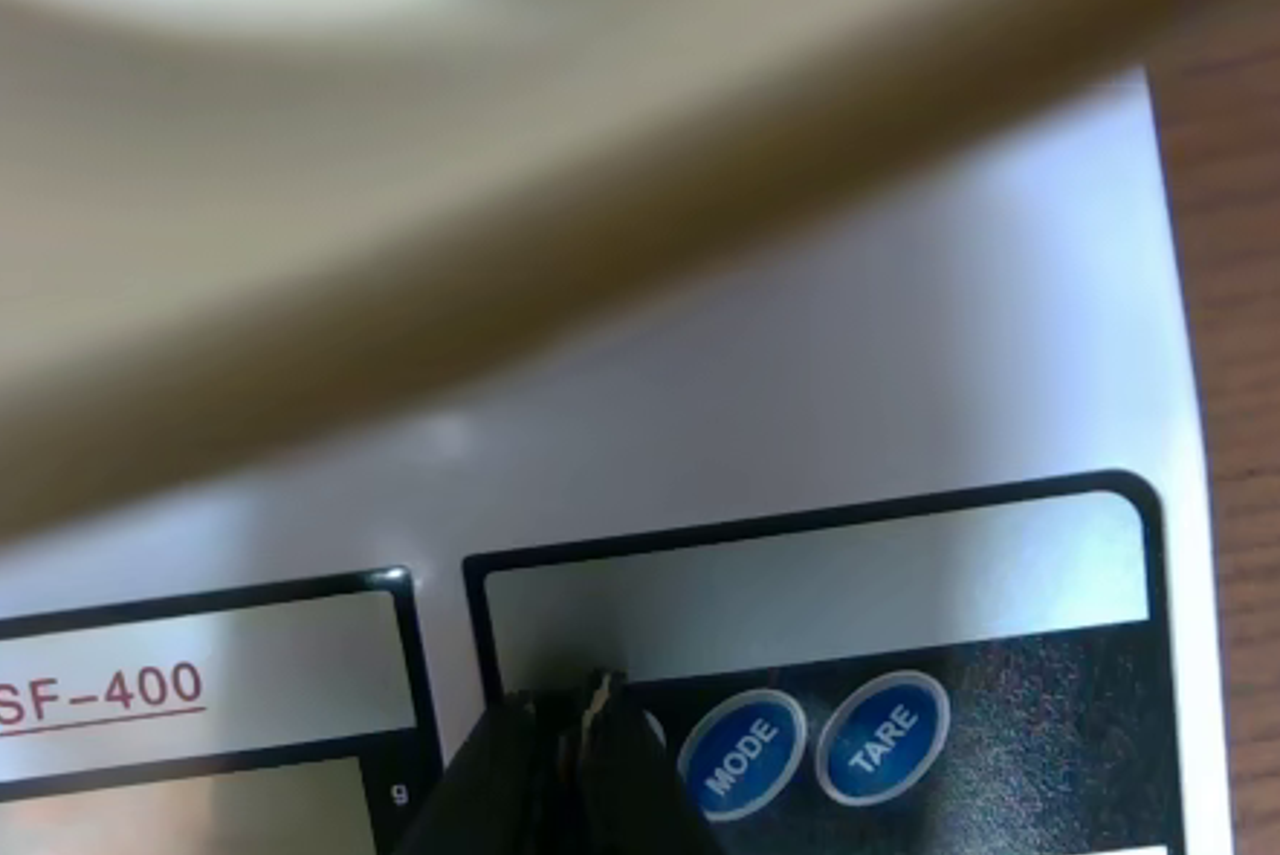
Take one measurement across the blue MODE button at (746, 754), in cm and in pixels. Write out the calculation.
True size ≈ 1.1 cm
Opposite edges: (707, 715), (781, 788)
Size in pixels = √((781 − 707)² + (788 − 715)²) = 104 px
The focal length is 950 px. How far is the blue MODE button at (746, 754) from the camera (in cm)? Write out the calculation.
Distance from the camera = focal length × true size / size in pixels = 950 × 1.1 / 104 = 10.0 cm
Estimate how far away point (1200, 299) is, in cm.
11.1
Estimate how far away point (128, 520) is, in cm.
9.5
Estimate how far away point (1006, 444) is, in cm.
9.0
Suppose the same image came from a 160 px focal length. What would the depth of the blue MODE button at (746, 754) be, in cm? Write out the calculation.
Distance from the camera = focal length × true size / size in pixels = 160 × 1.1 / 104 = 1.7 cm
